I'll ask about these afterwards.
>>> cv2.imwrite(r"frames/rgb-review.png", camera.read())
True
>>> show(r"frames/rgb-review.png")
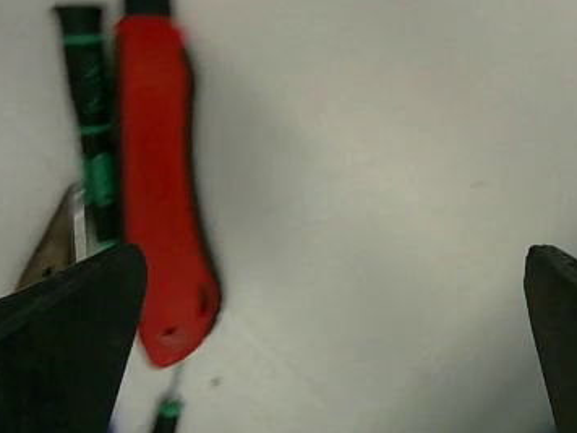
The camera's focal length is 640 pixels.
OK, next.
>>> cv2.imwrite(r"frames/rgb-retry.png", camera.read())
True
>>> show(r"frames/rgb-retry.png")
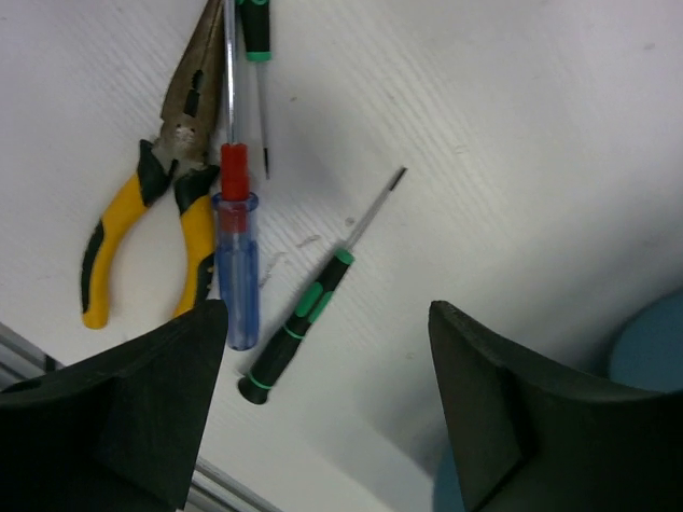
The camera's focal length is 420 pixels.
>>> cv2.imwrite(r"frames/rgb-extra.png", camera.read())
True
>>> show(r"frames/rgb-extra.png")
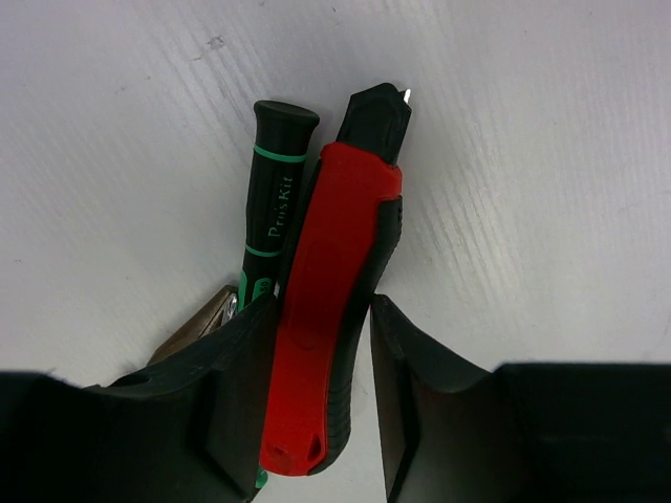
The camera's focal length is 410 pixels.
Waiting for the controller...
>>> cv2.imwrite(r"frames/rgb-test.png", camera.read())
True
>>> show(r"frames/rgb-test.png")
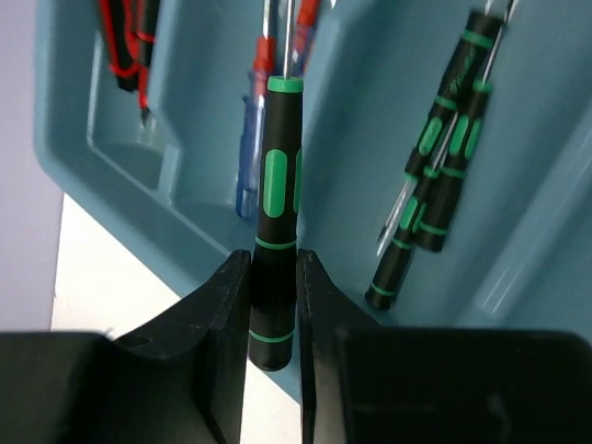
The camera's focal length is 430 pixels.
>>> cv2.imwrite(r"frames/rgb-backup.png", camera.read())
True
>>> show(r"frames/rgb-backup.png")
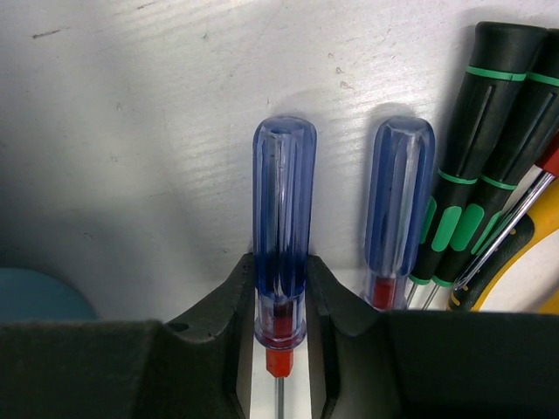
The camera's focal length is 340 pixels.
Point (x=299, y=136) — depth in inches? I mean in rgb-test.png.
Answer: 4.9
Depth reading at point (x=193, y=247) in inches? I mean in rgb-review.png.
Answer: 10.4
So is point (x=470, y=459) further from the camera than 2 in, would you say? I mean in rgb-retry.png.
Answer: yes
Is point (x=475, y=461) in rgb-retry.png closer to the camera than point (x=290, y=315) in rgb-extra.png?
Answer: yes
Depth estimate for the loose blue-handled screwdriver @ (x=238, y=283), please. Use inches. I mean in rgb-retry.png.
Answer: 7.9
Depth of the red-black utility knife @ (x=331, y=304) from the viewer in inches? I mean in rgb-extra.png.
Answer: 5.5
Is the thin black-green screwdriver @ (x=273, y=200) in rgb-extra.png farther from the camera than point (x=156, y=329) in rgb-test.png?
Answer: yes
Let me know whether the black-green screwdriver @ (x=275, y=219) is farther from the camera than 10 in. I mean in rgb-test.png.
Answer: no
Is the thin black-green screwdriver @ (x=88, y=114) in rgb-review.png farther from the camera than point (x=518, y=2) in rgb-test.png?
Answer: yes
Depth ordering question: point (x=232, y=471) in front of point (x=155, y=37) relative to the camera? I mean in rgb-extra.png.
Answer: yes
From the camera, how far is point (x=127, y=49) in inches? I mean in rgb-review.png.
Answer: 9.8
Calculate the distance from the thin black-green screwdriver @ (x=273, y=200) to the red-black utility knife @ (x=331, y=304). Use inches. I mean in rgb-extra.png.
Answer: 1.6
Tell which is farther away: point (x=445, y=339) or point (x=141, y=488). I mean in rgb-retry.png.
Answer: point (x=445, y=339)
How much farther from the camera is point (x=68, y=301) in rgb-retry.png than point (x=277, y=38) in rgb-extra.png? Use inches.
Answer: 3.2
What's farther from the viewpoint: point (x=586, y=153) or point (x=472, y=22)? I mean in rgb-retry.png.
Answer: point (x=586, y=153)
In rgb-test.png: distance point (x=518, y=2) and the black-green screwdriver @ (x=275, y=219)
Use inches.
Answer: 7.0
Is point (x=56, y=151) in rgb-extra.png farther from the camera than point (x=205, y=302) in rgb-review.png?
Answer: no
